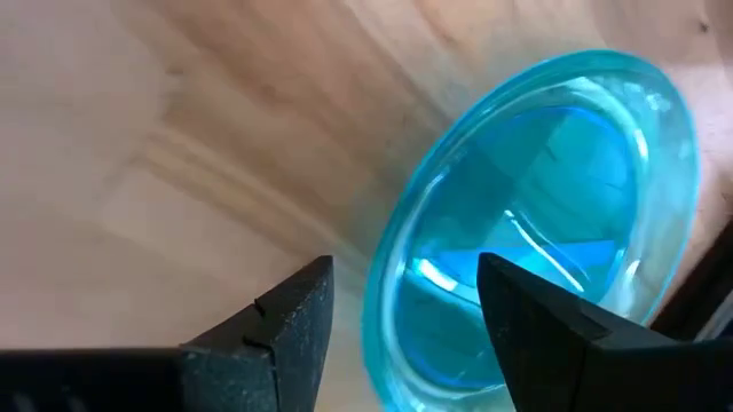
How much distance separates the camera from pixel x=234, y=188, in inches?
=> 3.7 in.
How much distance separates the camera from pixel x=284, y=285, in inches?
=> 3.3 in.
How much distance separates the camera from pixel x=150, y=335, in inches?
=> 3.8 in.
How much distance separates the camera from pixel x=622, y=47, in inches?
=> 5.3 in.
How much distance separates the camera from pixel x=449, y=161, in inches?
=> 4.6 in.
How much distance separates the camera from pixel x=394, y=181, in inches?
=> 4.5 in.
